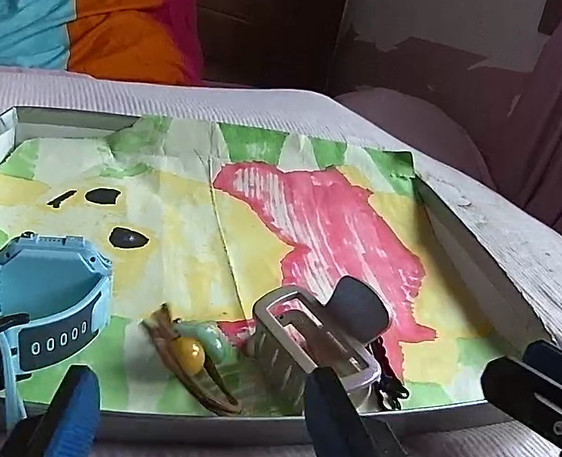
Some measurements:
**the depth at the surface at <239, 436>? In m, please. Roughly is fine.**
Roughly 0.16m.

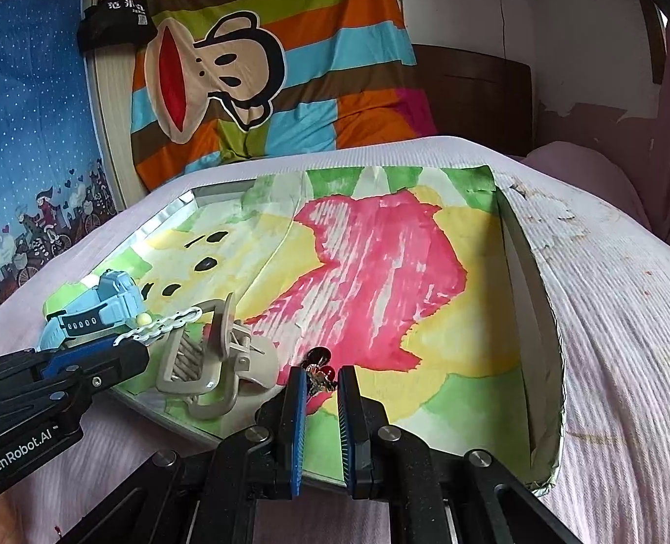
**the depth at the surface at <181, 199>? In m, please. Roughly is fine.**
Roughly 0.33m.

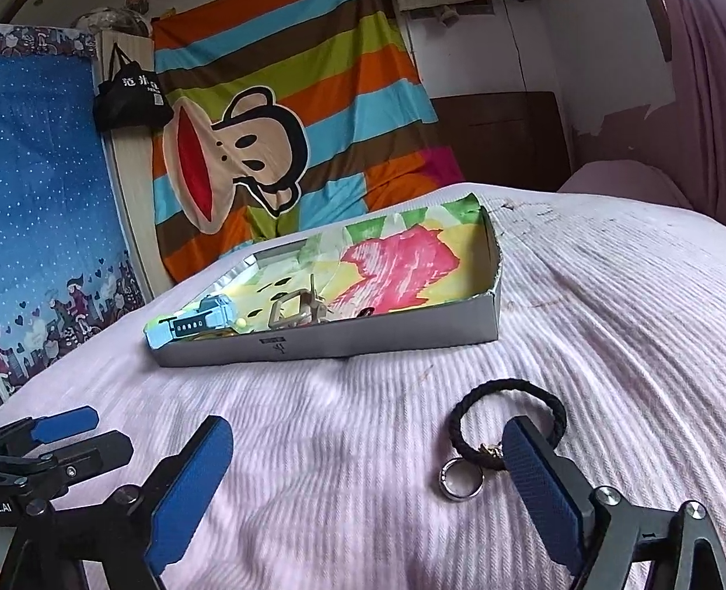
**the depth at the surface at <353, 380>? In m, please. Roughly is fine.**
Roughly 0.23m.

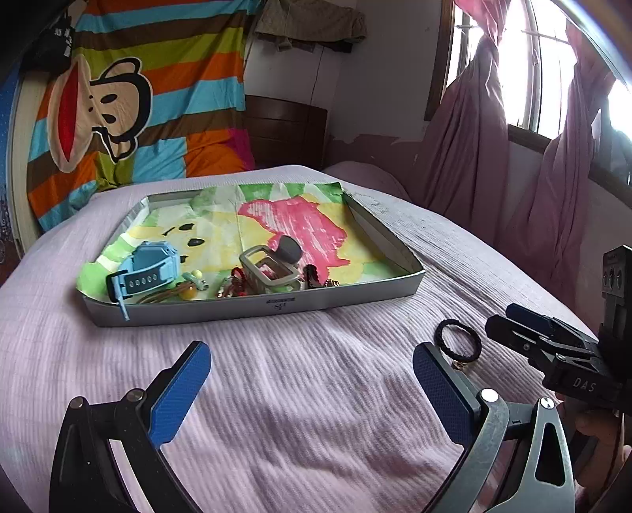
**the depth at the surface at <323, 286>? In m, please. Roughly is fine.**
Roughly 0.25m.

